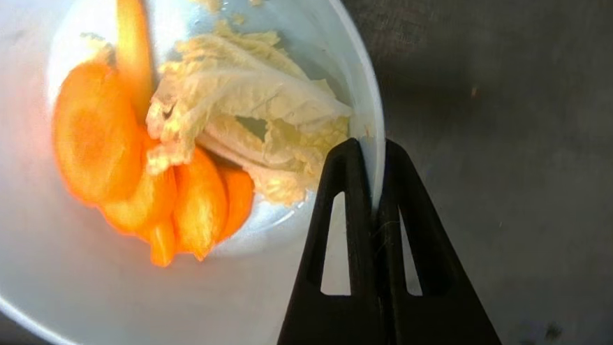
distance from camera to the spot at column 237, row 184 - 0.15 m
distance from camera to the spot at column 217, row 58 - 0.14 m
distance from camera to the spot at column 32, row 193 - 0.16 m
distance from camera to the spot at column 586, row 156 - 0.15 m
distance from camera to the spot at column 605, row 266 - 0.17 m
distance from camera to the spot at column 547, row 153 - 0.15 m
